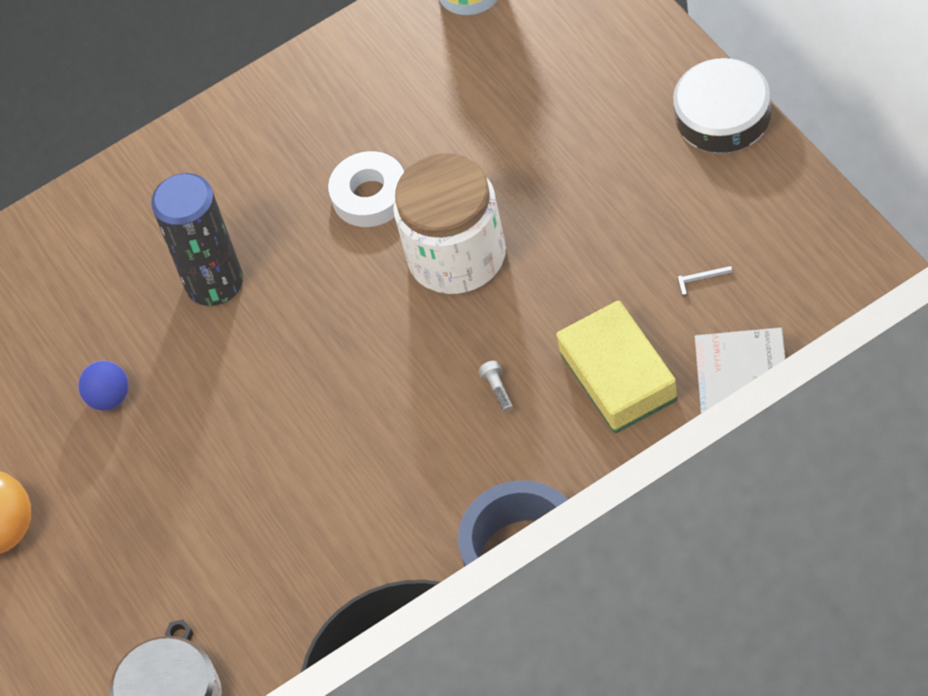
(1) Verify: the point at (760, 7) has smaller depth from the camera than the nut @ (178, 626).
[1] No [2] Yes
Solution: 1
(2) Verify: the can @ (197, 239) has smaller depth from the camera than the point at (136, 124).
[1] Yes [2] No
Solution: 1
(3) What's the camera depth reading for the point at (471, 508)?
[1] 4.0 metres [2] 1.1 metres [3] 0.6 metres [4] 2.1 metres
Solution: 4
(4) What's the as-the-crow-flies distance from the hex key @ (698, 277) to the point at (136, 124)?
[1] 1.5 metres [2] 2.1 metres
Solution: 1
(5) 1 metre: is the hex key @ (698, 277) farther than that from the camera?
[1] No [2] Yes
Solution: 2
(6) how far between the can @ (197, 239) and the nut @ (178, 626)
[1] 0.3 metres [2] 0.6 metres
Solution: 1
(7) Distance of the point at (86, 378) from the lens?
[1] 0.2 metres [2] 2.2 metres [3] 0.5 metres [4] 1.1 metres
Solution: 2
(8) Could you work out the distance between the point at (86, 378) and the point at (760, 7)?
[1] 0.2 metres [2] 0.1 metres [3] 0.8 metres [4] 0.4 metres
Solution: 3
